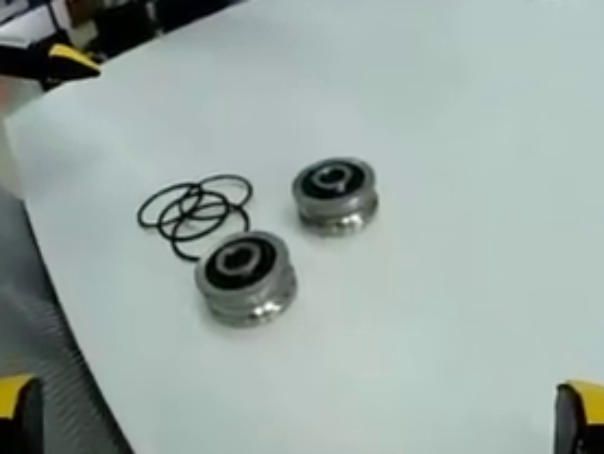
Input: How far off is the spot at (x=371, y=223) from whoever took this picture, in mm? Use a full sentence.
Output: The spot at (x=371, y=223) appears at a camera distance of 222 millimeters.
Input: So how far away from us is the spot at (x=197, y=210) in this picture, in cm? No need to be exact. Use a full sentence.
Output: In this image, the depth of the spot at (x=197, y=210) is roughly 26 centimeters.
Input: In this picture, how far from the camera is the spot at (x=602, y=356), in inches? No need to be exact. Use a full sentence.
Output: The camera sees the spot at (x=602, y=356) at a depth of 5 inches.
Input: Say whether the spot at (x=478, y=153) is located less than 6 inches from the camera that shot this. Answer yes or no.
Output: no
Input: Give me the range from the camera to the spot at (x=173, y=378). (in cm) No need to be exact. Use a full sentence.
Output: From where the picture was taken, the spot at (x=173, y=378) is about 18 centimeters away.
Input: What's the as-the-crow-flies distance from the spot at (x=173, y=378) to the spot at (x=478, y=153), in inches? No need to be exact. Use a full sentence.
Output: The estimated distance from the spot at (x=478, y=153) to the spot at (x=173, y=378) is 8 inches.
